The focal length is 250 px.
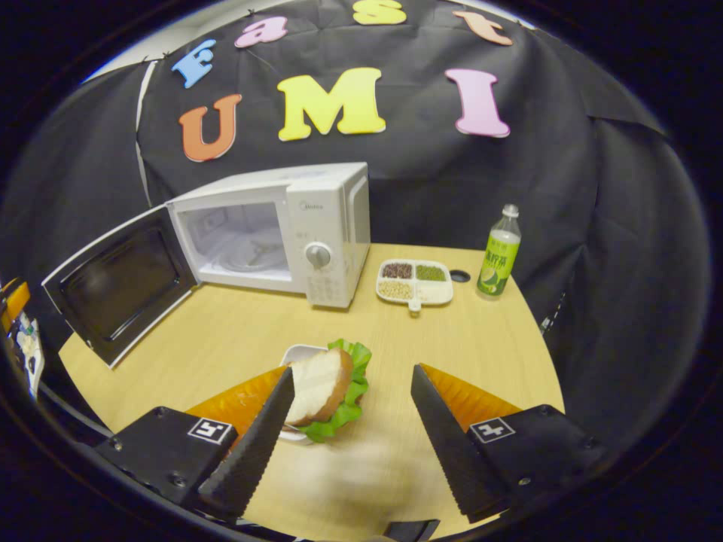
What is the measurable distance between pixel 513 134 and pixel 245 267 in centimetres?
87.9

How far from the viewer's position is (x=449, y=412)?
8.5cm

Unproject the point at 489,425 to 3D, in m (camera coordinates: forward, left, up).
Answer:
(0.065, -0.052, -0.067)

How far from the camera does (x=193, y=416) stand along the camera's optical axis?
6.1cm

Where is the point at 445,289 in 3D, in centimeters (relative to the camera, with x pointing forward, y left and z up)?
(47.5, -17.3, -4.2)

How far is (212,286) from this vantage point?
507mm

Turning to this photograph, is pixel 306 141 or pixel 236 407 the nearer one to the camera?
pixel 236 407

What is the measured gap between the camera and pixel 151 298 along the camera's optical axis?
363 millimetres

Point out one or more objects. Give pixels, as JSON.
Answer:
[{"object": "sandwich tray", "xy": [299, 354]}]

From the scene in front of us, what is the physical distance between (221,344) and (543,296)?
109.6cm

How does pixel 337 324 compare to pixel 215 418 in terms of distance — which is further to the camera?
pixel 337 324

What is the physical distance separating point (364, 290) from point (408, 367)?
22.1cm

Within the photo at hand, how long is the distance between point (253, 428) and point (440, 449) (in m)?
0.082

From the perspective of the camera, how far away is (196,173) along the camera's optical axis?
2.388 feet

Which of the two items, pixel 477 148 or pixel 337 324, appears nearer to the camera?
pixel 337 324

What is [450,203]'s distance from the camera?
70.1 centimetres

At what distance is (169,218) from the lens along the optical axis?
0.382 meters

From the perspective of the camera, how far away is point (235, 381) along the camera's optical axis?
0.287 meters
